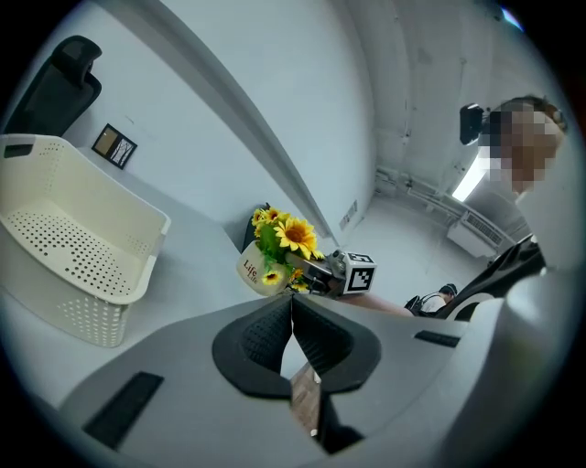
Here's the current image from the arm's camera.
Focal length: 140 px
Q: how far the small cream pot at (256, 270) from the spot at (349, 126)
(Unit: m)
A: 1.61
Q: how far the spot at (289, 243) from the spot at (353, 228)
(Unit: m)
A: 2.90
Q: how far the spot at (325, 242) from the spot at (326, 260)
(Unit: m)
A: 2.17
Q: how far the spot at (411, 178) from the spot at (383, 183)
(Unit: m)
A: 0.66
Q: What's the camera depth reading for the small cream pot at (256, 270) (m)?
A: 0.25
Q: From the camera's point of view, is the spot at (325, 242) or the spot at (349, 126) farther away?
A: spot at (325, 242)
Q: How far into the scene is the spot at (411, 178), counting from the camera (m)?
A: 1.74
